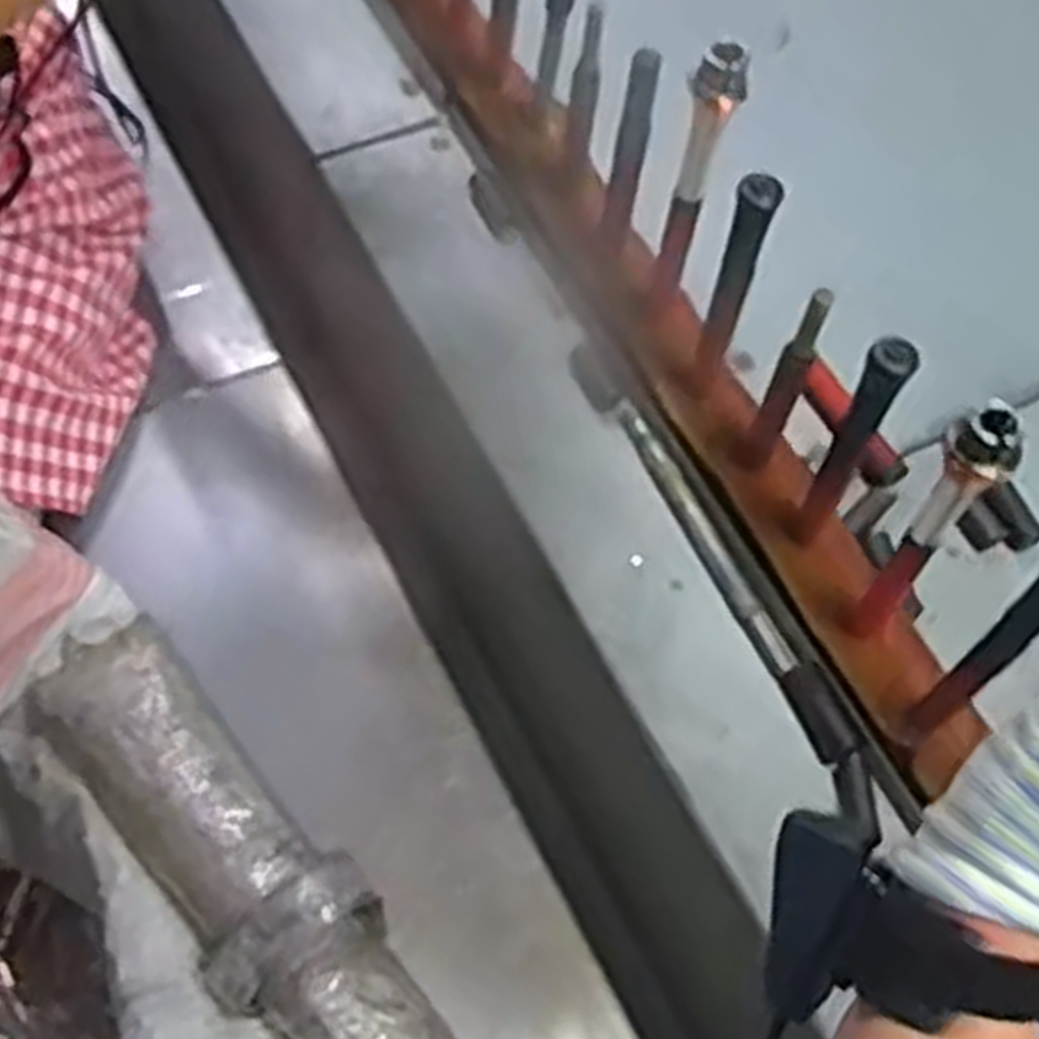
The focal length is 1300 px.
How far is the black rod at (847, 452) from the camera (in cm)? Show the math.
Edge pixels: (905, 339), (792, 537)
True size: about 10.6 cm
Size in pixels = sqrt((905 - 792)^2 + (537 - 339)^2) = 228 px
Distance = focal length * true size / size in pixels = 1300 * 10.6 / 228 = 60.4 cm
